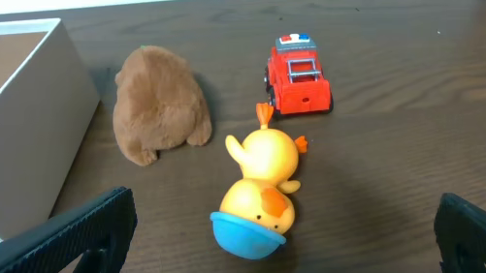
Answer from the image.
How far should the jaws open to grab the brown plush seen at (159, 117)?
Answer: My estimate is 7.9 cm.
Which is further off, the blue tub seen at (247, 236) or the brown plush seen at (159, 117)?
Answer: Probably the brown plush.
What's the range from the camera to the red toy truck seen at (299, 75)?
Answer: Roughly 30.6 cm from the viewpoint.
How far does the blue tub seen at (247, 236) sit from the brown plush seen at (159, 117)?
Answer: My estimate is 13.5 cm.
